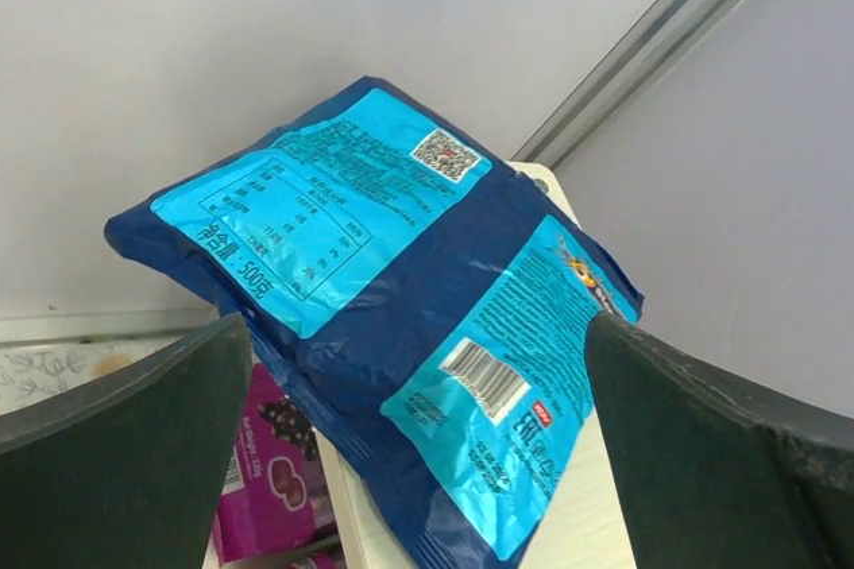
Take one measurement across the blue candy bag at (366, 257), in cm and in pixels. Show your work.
Real size ≈ 18.0 cm
Opposite edges: (256, 143), (566, 464)
Apparent size = √((566 − 256)² + (464 − 143)²) = 446 px
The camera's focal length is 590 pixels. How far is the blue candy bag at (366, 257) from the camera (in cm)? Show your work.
Distance from the camera = focal length × real size ÷ apparent size = 590 × 18.0 ÷ 446 = 23.8 cm
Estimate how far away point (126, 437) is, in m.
0.086
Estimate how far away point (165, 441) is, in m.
0.099
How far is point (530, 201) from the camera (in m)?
0.285
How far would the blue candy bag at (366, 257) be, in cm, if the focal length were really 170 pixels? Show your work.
Distance from the camera = focal length × real size ÷ apparent size = 170 × 18.0 ÷ 446 = 6.9 cm
